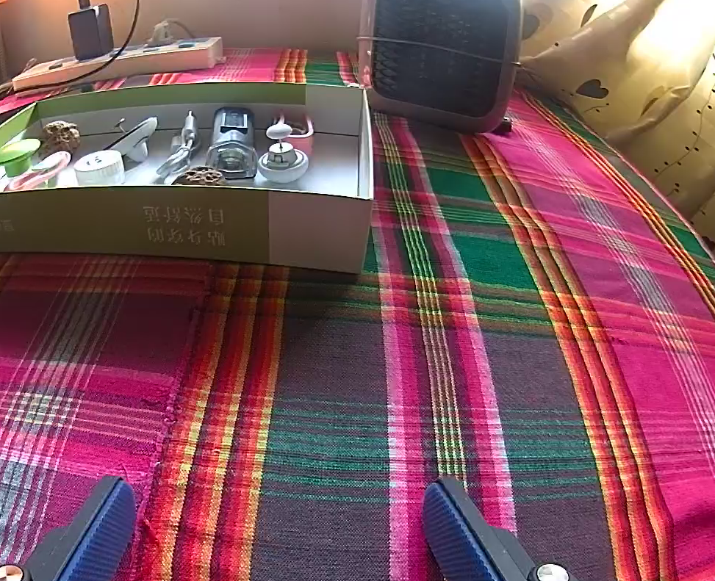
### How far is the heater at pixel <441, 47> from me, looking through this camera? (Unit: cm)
28.9 centimeters.

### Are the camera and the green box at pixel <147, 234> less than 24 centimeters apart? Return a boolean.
True

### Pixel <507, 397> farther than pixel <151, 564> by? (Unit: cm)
5.9 centimeters.

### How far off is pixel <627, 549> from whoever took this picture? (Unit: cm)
11.0 centimeters.

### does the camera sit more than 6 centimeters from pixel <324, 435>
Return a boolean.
True

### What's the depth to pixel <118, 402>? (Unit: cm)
12.6 centimeters.

